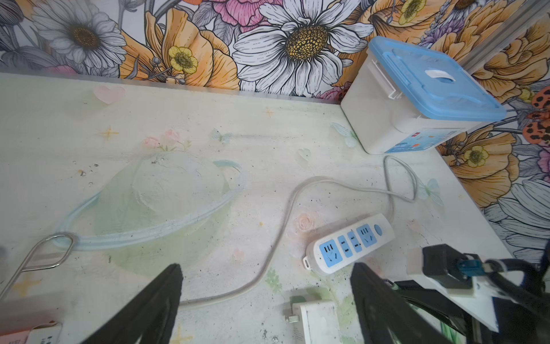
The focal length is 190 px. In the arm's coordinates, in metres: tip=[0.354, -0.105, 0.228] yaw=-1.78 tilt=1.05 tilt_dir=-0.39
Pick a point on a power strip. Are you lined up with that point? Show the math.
Power strip: pixel (339, 248)
Where the gripper would land if lowered straight down: (223, 288)
Gap right in the image ≈ 0.189 m
Gap up in the image ≈ 0.054 m
Image right, in the arm's axes = (cos(yaw), sin(yaw)) = (cos(-1.78), sin(-1.78)) = (-0.208, -0.978)
Image up, in the arm's axes = (-sin(yaw), cos(yaw)) = (0.978, -0.208)
Move = gap right × image right + gap up × image up = 0.189 × (-0.208, -0.978) + 0.054 × (0.978, -0.208) = (0.013, -0.196) m
Target = tip + move = (0.354, -0.105) + (0.013, -0.196) = (0.367, -0.301) m
Distance to move = √(0.013² + (-0.196)²) = 0.196 m
Lined up (within 0.02 m)? 0.196 ≥ 0.02, so no
